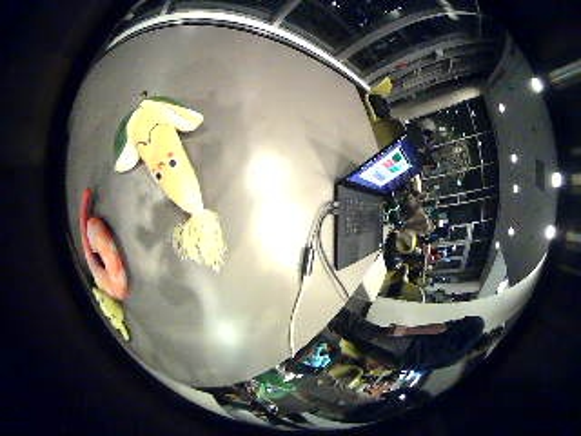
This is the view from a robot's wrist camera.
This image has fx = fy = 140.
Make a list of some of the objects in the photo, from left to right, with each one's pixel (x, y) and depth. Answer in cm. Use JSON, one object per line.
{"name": "white cable", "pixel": [313, 233], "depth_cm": 30.7}
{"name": "white cable", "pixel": [329, 269], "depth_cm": 32.3}
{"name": "black laptop", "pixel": [358, 222], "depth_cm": 42.5}
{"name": "yellow chair", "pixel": [385, 129], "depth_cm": 92.9}
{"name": "yellow chair", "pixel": [391, 277], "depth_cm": 188.5}

